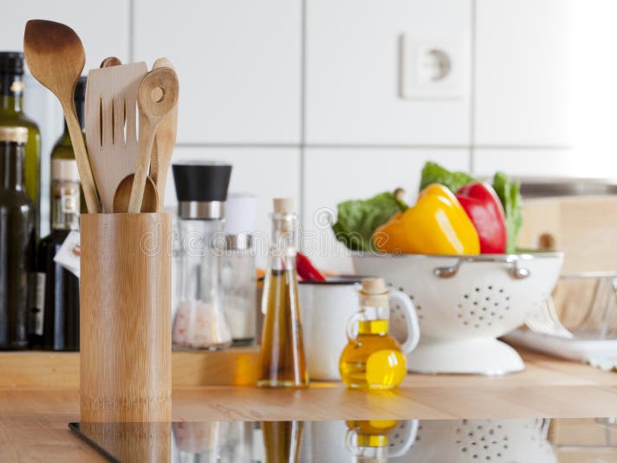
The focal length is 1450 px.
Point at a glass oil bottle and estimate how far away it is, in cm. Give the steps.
Location: (282, 306)
Endpoints: (282, 198), (282, 386)
Size in pixels = 386 - 198 = 188 px
True size ≈ 19.6 cm
Depth = focal length × true size / size in pixels = 1450 × 19.6 / 188 = 151.2 cm
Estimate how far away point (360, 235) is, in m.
1.73
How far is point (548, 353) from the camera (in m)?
1.81
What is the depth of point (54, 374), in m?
1.51
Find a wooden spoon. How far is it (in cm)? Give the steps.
Location: (61, 80)
Endpoints: (41, 19), (96, 211)
Size in pixels = √((96 - 41)² + (211 - 19)²) = 200 px
True size ≈ 17.9 cm
Depth = focal length × true size / size in pixels = 1450 × 17.9 / 200 = 129.8 cm
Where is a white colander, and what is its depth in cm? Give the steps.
Location: (465, 305)
Endpoints: (358, 274), (545, 298)
Size in pixels = √((545 - 358)² + (298 - 274)²) = 189 px
True size ≈ 21.1 cm
Depth = focal length × true size / size in pixels = 1450 × 21.1 / 189 = 161.9 cm
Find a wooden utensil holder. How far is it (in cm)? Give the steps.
Location: (125, 317)
Endpoints: (125, 421), (126, 215)
Size in pixels = √((126 - 125)² + (421 - 215)²) = 206 px
True size ≈ 18.4 cm
Depth = focal length × true size / size in pixels = 1450 × 18.4 / 206 = 129.5 cm
